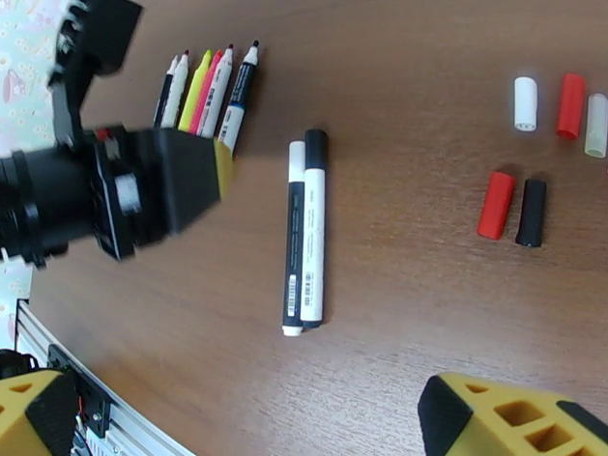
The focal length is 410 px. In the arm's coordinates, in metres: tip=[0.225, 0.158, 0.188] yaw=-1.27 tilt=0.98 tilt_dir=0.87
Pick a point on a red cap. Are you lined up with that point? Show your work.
Red cap: pixel (573, 87)
Going straight down, the gripper lands at: (443, 334)
Offset right in the image ≈ 0.113 m
Offset up in the image ≈ 0.130 m
Image right, in the arm's axes = (cos(yaw), sin(yaw)) = (cos(-1.27), sin(-1.27)) = (0.296, -0.955)
Image up, in the arm's axes = (-sin(yaw), cos(yaw)) = (0.955, 0.296)
Move = offset right × image right + offset up × image up = 0.113 × (0.296, -0.955) + 0.130 × (0.955, 0.296) = (0.158, -0.069) m
Target = tip + move = (0.225, 0.158) + (0.158, -0.069) = (0.383, 0.089) m
Distance to move = √(0.158² + (-0.069)²) = 0.172 m
Lined up (within 0.02 m)? 0.172 ≥ 0.02, so no
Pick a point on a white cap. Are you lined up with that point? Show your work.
White cap: pixel (525, 87)
Going straight down, the gripper lands at: (443, 334)
Offset right in the image ≈ 0.080 m
Offset up in the image ≈ 0.139 m
Image right, in the arm's axes = (cos(yaw), sin(yaw)) = (cos(-1.27), sin(-1.27)) = (0.296, -0.955)
Image up, in the arm's axes = (-sin(yaw), cos(yaw)) = (0.955, 0.296)
Move = offset right × image right + offset up × image up = 0.080 × (0.296, -0.955) + 0.139 × (0.955, 0.296) = (0.156, -0.035) m
Target = tip + move = (0.225, 0.158) + (0.156, -0.035) = (0.381, 0.123) m
Distance to move = √(0.156² + (-0.035)²) = 0.160 m
Lined up (within 0.02 m)? 0.160 ≥ 0.02, so no
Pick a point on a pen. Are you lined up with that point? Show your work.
Pen: pixel (235, 114)
Going straight down, the gripper lands at: (443, 334)
Offset right in the image ≈ -0.157 m
Offset up in the image ≈ 0.190 m
Image right, in the arm's axes = (cos(yaw), sin(yaw)) = (cos(-1.27), sin(-1.27)) = (0.296, -0.955)
Image up, in the arm's axes = (-sin(yaw), cos(yaw)) = (0.955, 0.296)
Move = offset right × image right + offset up × image up = -0.157 × (0.296, -0.955) + 0.190 × (0.955, 0.296) = (0.135, 0.206) m
Target = tip + move = (0.225, 0.158) + (0.135, 0.206) = (0.360, 0.364) m
Distance to move = √(0.135² + 0.206²) = 0.246 m
Lined up (within 0.02 m)? 0.246 ≥ 0.02, so no
